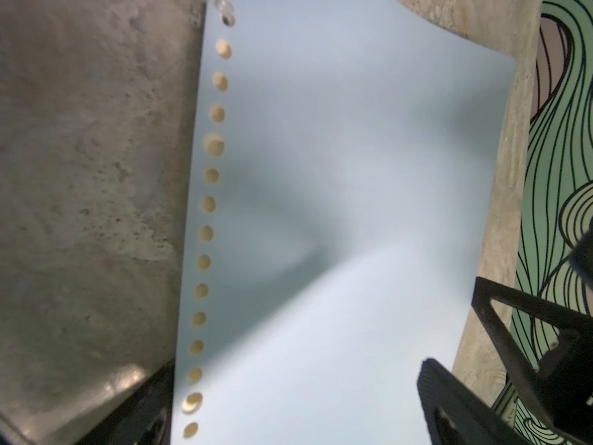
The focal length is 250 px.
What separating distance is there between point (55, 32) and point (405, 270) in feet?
0.581

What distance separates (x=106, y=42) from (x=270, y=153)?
2.20 inches

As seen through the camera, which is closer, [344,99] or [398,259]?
[344,99]

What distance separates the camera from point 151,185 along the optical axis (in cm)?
8.4

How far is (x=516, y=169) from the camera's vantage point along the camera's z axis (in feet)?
0.902

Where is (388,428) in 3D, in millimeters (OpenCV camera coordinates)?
(67, 140, 177)

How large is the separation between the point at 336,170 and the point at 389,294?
83mm

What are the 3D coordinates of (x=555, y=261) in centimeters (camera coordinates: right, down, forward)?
(37.0, 5.2, 35.0)

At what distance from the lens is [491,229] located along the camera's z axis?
25.7cm

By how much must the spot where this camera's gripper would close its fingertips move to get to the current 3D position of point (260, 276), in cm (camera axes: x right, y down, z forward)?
(-1.7, -3.0, 1.4)

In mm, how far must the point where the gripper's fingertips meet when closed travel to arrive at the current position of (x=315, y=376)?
41

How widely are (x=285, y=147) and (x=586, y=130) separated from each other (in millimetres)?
412

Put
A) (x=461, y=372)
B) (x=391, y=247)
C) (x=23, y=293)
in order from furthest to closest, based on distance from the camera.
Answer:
1. (x=461, y=372)
2. (x=391, y=247)
3. (x=23, y=293)

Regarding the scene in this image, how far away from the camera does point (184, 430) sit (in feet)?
0.320

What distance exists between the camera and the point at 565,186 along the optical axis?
0.324m

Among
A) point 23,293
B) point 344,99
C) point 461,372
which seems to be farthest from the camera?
point 461,372

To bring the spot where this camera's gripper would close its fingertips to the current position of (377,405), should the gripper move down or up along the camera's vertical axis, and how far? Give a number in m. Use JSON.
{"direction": "down", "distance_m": 0.062}

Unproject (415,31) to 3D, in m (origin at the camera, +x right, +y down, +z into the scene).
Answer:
(0.064, -0.095, 0.134)

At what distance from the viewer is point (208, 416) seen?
0.338ft

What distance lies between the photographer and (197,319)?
0.097 m

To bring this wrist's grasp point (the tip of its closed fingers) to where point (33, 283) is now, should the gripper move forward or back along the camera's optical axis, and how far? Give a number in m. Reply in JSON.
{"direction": "back", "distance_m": 0.023}

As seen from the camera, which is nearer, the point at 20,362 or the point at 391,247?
the point at 20,362

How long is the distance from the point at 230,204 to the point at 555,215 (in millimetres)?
453

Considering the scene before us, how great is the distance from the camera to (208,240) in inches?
3.76

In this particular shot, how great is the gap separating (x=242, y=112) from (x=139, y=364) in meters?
0.093

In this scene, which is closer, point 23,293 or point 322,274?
point 23,293

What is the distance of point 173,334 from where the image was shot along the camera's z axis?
0.094m
